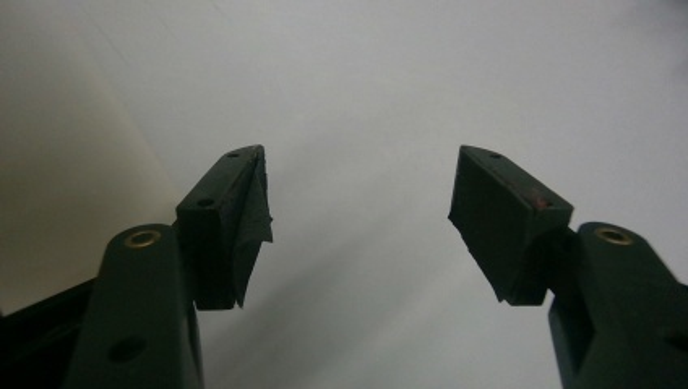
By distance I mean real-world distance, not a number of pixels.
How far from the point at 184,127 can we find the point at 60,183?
0.190 feet

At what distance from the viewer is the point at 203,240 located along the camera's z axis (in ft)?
0.252

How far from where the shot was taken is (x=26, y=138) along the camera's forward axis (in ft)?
0.527

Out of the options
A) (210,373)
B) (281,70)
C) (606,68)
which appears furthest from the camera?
(606,68)

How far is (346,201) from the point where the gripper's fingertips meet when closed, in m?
0.063

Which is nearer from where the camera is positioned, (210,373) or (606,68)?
(210,373)

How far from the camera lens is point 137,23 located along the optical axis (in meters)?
0.194

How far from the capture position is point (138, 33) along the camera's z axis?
19.1 centimetres

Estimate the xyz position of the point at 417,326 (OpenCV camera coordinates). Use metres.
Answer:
(0.032, 0.057, 0.153)

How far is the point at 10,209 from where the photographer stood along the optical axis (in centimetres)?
14.9

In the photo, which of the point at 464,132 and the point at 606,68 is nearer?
the point at 464,132

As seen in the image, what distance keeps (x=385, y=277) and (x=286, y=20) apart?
15.9cm

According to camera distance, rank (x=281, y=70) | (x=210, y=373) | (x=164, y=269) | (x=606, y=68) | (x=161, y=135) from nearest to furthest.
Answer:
(x=164, y=269) < (x=210, y=373) < (x=161, y=135) < (x=281, y=70) < (x=606, y=68)

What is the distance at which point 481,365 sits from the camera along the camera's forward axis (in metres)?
0.150

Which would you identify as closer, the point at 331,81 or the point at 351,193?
the point at 351,193

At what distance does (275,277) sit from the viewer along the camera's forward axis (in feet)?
0.500

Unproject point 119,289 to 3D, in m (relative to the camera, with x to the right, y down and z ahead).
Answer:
(-0.039, 0.016, 0.060)

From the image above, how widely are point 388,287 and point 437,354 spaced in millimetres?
34

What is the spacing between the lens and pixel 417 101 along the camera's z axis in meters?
0.198

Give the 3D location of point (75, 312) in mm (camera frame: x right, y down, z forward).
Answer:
(-52, 23, 68)

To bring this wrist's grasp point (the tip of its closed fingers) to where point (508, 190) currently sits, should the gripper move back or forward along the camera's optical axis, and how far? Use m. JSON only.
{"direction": "back", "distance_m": 0.024}

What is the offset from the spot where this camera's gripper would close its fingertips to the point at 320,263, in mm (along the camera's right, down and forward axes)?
(-15, 35, 50)

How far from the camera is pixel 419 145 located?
187 millimetres

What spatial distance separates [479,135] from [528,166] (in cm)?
3.1

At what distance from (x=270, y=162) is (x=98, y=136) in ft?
0.266

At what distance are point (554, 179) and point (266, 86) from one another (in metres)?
0.163

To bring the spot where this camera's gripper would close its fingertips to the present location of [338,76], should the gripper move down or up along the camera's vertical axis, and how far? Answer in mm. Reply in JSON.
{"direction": "up", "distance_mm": 62}
